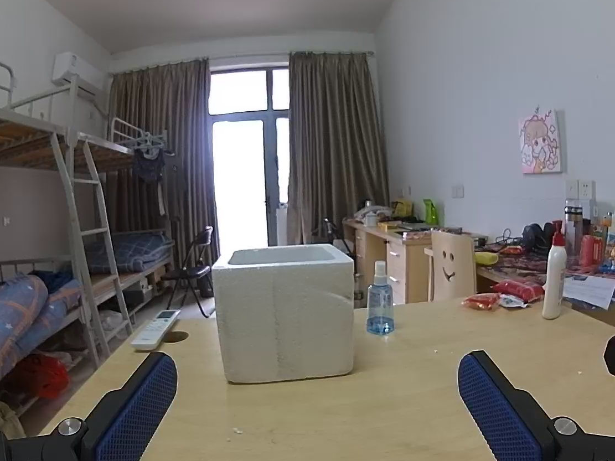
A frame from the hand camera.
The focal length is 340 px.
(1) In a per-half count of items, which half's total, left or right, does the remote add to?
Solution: left
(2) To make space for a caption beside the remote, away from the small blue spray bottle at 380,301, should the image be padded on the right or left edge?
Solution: left
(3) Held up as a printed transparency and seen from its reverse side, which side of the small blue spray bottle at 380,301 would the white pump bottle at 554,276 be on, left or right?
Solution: left
